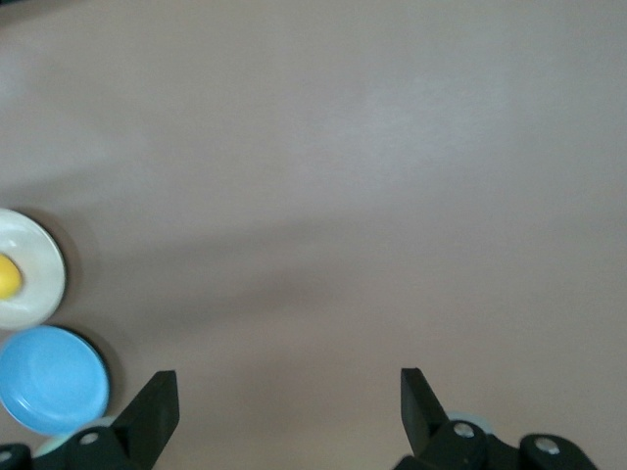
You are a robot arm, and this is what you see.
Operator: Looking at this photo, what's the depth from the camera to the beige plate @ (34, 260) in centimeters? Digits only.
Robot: 62.0
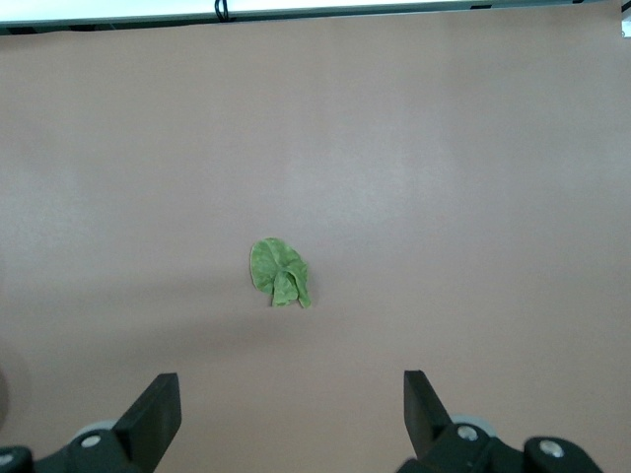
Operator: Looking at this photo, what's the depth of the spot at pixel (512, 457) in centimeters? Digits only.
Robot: 10.1
